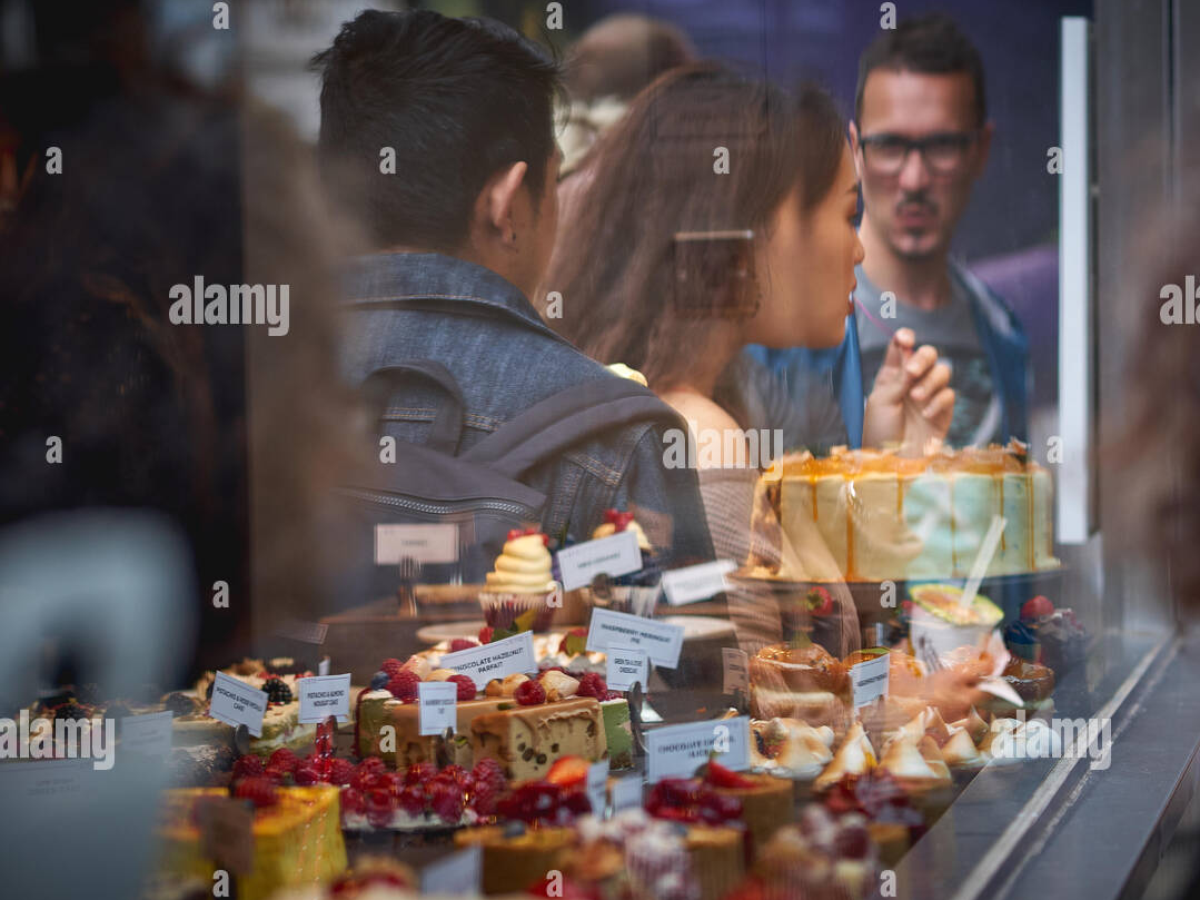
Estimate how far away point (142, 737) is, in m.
2.412
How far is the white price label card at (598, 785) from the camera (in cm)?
211.9
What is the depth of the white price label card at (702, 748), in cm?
231.4
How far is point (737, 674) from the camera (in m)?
3.197
